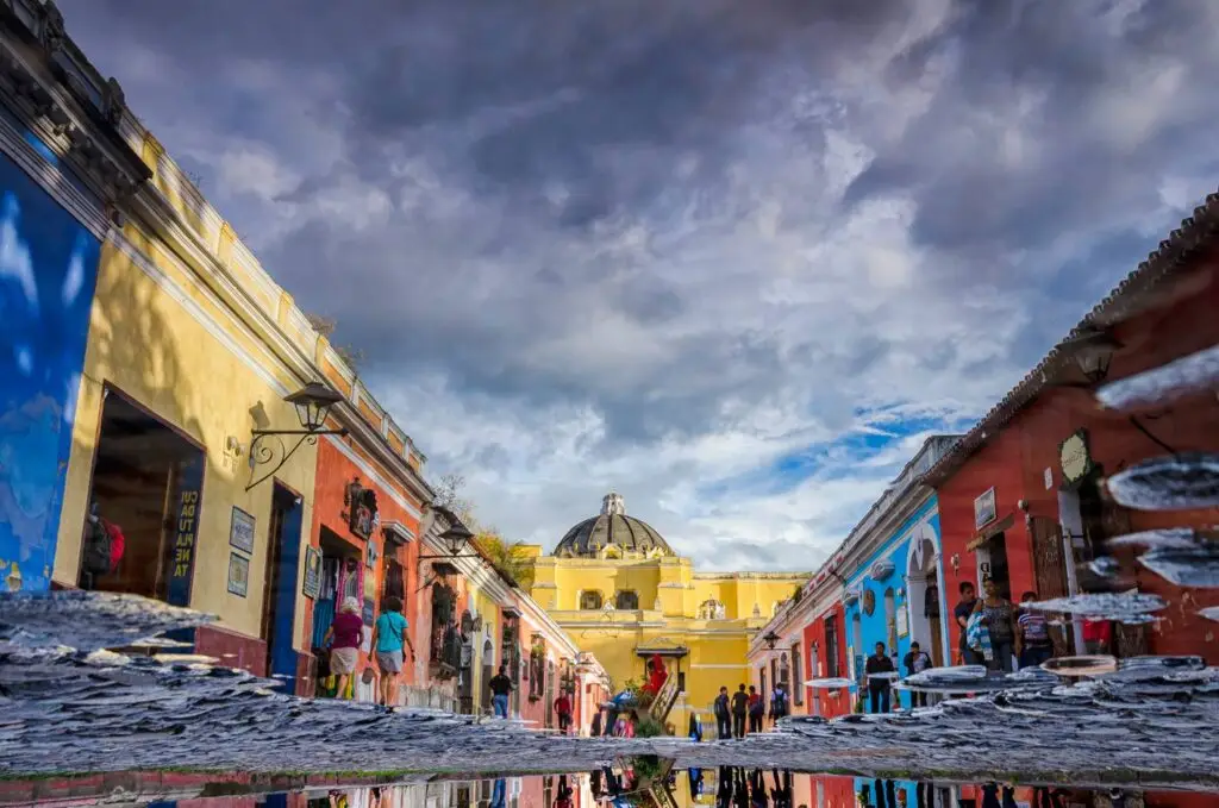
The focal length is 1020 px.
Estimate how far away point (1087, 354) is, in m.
3.637
